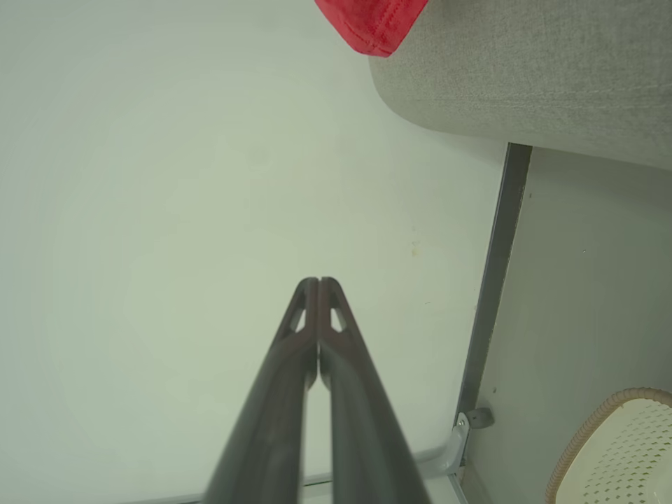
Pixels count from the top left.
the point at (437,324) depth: 767 millimeters
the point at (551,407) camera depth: 629 millimeters
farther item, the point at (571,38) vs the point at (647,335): the point at (647,335)
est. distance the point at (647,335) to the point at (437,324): 376 millimeters
